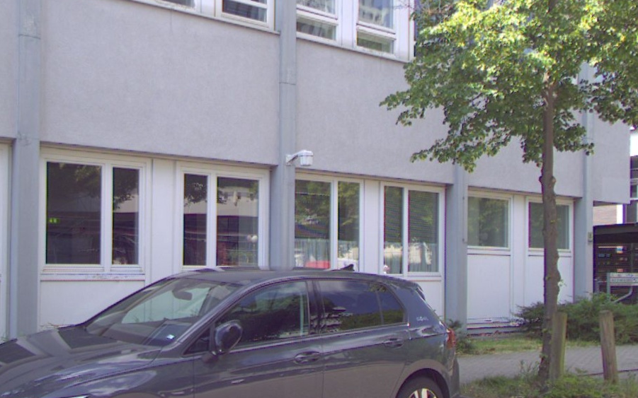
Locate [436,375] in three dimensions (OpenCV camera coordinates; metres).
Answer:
(0.95, 1.42, 5.96)

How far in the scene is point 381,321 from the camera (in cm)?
571

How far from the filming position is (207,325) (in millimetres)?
4574

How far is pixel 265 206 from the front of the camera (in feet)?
40.6

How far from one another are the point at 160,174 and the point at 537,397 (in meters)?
6.27

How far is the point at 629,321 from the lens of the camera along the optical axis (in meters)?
14.7

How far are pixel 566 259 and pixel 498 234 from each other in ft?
7.87

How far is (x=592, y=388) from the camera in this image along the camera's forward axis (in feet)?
25.9

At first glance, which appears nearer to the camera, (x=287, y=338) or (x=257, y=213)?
(x=287, y=338)

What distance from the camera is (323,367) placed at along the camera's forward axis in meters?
5.04

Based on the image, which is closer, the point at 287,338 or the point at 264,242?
the point at 287,338

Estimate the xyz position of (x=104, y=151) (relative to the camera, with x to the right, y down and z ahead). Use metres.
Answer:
(-3.27, -0.72, 10.37)

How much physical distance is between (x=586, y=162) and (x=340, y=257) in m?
8.08

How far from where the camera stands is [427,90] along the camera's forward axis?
27.0 ft

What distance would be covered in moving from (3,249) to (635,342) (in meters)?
11.2

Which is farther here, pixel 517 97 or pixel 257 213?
pixel 257 213

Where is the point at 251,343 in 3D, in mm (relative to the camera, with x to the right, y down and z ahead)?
(-461, 949, 4693)

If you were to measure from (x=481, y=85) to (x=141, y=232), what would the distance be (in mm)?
5479

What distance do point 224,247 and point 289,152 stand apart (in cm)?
226

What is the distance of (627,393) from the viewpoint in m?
8.25

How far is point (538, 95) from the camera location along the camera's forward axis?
8742 mm

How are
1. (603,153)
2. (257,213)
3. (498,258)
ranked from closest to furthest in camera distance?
(257,213) → (498,258) → (603,153)

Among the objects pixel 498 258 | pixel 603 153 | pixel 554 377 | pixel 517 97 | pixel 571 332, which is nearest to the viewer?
pixel 554 377
